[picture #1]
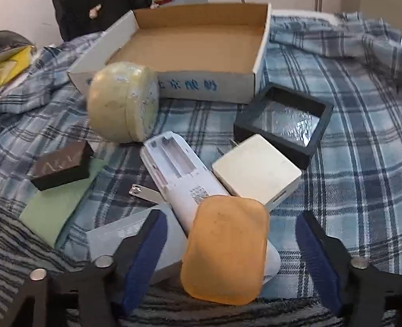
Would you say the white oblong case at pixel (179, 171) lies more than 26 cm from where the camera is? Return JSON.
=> {"answer": false}
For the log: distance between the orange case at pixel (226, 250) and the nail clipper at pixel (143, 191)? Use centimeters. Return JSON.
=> {"answer_cm": 9.2}
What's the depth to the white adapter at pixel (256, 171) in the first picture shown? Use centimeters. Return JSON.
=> {"answer_cm": 16.3}
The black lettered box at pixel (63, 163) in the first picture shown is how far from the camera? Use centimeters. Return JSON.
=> {"answer_cm": 20.1}
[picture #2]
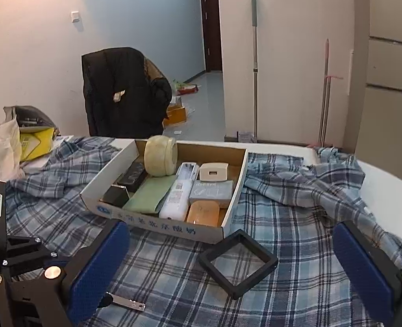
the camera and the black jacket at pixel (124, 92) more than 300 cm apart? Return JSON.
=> {"answer": false}
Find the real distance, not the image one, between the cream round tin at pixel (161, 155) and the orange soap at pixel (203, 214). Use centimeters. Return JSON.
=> {"answer_cm": 12.8}
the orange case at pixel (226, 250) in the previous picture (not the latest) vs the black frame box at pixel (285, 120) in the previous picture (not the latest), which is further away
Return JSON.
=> {"answer": "black frame box"}
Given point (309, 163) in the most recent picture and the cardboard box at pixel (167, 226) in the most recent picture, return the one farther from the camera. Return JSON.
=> {"answer": "point (309, 163) in the most recent picture"}
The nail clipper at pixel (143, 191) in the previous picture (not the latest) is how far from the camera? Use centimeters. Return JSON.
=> {"answer_cm": 18.6}
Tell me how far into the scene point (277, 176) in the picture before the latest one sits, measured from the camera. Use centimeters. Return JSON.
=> {"answer_cm": 15.7}
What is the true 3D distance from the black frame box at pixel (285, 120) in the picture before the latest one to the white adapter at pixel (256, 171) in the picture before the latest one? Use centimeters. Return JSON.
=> {"answer_cm": 7.8}
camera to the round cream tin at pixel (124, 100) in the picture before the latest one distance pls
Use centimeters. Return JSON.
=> {"answer_cm": 17.7}
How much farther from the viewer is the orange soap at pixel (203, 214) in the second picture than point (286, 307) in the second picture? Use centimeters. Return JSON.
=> {"answer_cm": 11.6}
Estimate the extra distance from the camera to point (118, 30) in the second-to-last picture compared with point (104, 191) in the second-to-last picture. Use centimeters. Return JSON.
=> {"answer_cm": 13.2}
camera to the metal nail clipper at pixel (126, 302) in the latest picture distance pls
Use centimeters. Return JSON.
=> {"answer_cm": 24.0}
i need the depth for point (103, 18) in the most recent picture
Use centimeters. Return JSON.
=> {"answer_cm": 198.1}
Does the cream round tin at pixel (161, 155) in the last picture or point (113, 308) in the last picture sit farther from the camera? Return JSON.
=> {"answer": "cream round tin at pixel (161, 155) in the last picture"}
